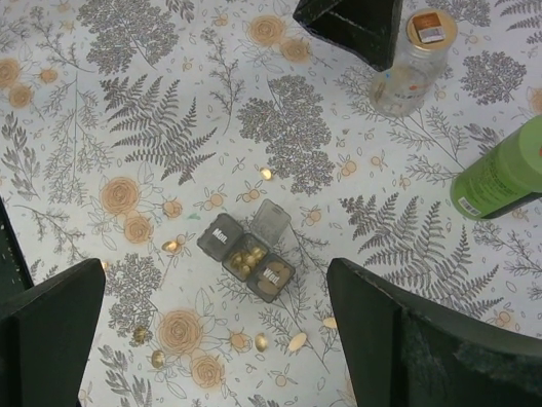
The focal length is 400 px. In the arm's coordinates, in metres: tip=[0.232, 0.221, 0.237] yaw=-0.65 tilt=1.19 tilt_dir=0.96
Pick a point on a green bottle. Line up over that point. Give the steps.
Green bottle: pixel (502, 182)
Spot straight below the gripper: (243, 317)
Error right in the image ≈ 0.197 m
Error up in the image ≈ 0.086 m
Image right, in the arm's axes = (cos(yaw), sin(yaw)) = (cos(-0.65), sin(-0.65)) = (0.796, -0.605)
Image up, in the arm's axes = (-sin(yaw), cos(yaw)) = (0.605, 0.796)
Move = error right × image right + error up × image up = 0.197 × (0.796, -0.605) + 0.086 × (0.605, 0.796) = (0.209, -0.051) m
Goal = tip + move = (0.232, 0.221) + (0.209, -0.051) = (0.441, 0.170) m
Distance to move = √(0.209² + (-0.051)²) = 0.215 m
Lined up already (within 0.02 m)? 0.215 ≥ 0.02, so no
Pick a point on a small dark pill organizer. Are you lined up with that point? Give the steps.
Small dark pill organizer: pixel (226, 242)
Spot straight below the gripper: (243, 317)
Error right in the image ≈ -0.011 m
Error up in the image ≈ 0.063 m
Image right, in the arm's axes = (cos(yaw), sin(yaw)) = (cos(-0.65), sin(-0.65)) = (0.796, -0.605)
Image up, in the arm's axes = (-sin(yaw), cos(yaw)) = (0.605, 0.796)
Move = error right × image right + error up × image up = -0.011 × (0.796, -0.605) + 0.063 × (0.605, 0.796) = (0.029, 0.057) m
Goal = tip + move = (0.232, 0.221) + (0.029, 0.057) = (0.261, 0.278) m
Distance to move = √(0.029² + 0.057²) = 0.064 m
Lined up (within 0.02 m)? 0.064 ≥ 0.02, so no
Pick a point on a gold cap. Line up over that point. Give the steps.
Gold cap: pixel (429, 21)
Spot straight below the gripper: (243, 317)
Error right in the image ≈ 0.156 m
Error up in the image ≈ 0.211 m
Image right, in the arm's axes = (cos(yaw), sin(yaw)) = (cos(-0.65), sin(-0.65)) = (0.796, -0.605)
Image up, in the arm's axes = (-sin(yaw), cos(yaw)) = (0.605, 0.796)
Move = error right × image right + error up × image up = 0.156 × (0.796, -0.605) + 0.211 × (0.605, 0.796) = (0.252, 0.074) m
Goal = tip + move = (0.232, 0.221) + (0.252, 0.074) = (0.484, 0.295) m
Distance to move = √(0.252² + 0.074²) = 0.263 m
Lined up already (within 0.02 m)? 0.263 ≥ 0.02, so no
